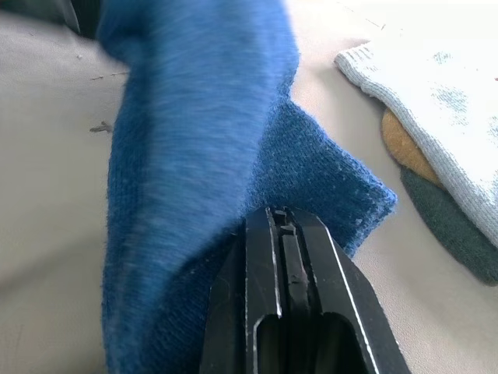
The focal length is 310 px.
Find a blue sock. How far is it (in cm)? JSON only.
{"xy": [213, 143], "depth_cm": 8.1}
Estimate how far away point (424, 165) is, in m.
0.129
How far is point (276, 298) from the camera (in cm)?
5.8
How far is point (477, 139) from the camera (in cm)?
12.7
